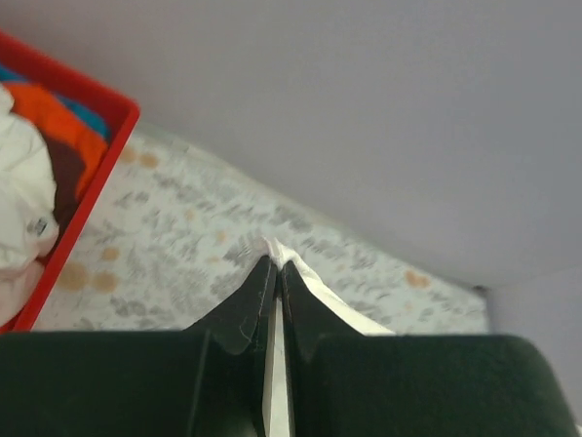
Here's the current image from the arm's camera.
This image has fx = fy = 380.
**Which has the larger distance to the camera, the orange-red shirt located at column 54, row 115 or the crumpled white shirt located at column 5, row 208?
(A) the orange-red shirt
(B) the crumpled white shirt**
(A) the orange-red shirt

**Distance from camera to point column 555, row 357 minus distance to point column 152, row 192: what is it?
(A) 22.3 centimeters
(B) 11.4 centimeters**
(A) 22.3 centimeters

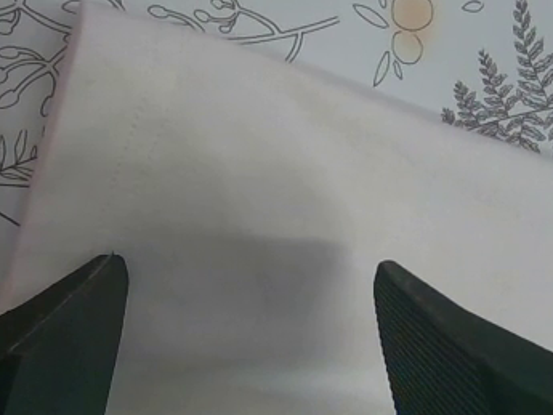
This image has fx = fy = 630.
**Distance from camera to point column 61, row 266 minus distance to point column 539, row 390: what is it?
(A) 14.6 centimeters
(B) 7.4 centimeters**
(B) 7.4 centimeters

